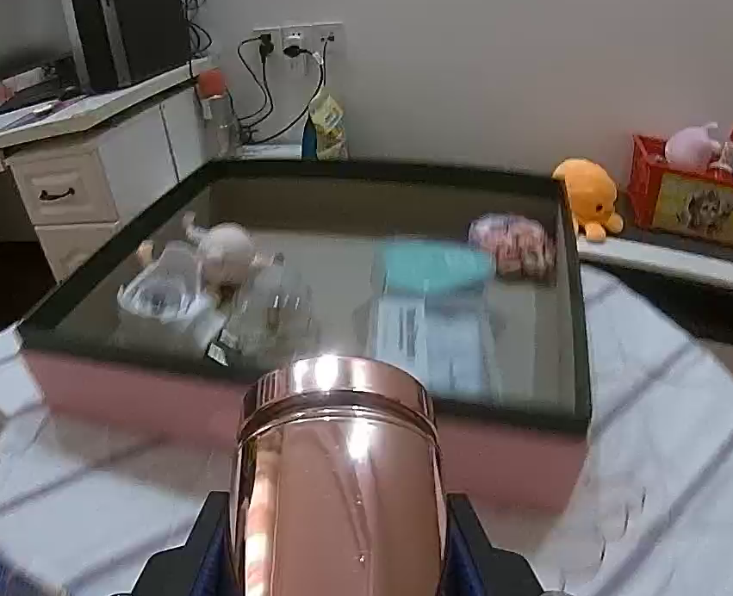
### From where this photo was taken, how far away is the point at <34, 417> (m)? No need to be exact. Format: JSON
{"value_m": 0.26}

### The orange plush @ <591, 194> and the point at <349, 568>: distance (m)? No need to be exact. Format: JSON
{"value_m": 1.06}

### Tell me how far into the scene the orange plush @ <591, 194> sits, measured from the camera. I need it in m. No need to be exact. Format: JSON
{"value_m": 1.00}

